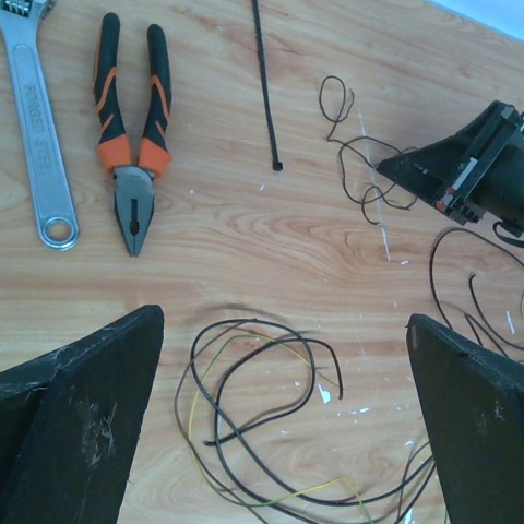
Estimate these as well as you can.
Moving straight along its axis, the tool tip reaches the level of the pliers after 16.4 centimeters.
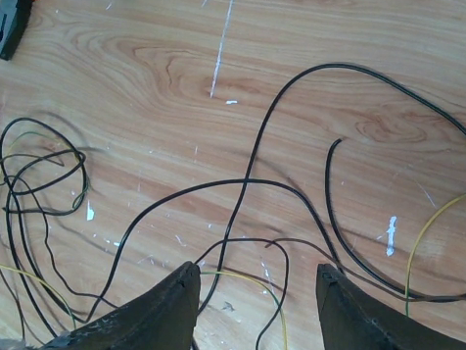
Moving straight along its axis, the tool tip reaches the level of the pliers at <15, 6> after 31.8 centimeters.
